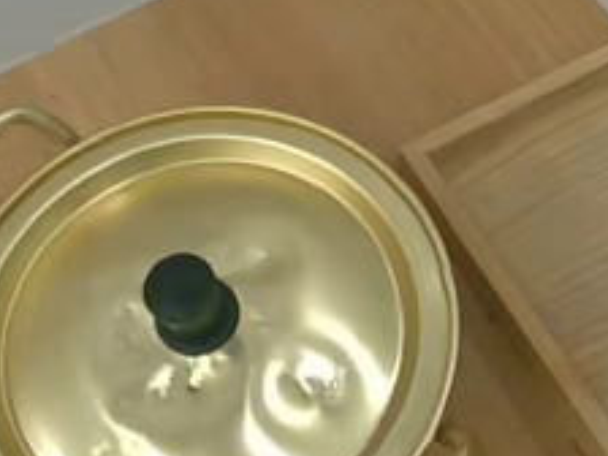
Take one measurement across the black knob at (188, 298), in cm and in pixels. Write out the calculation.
Real size ≈ 3.3 cm
Opposite edges: (168, 258), (214, 350)
Size in the image = √((214 - 168)² + (350 - 258)²) = 103 px
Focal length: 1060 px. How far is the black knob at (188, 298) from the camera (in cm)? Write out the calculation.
Depth = focal length × real size / size in the image = 1060 × 3.3 / 103 = 34.0 cm
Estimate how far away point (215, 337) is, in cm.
33.4
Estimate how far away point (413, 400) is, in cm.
32.7
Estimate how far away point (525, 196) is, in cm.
42.8
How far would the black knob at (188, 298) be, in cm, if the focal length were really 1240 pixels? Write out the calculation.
Depth = focal length × real size / size in the image = 1240 × 3.3 / 103 = 39.7 cm
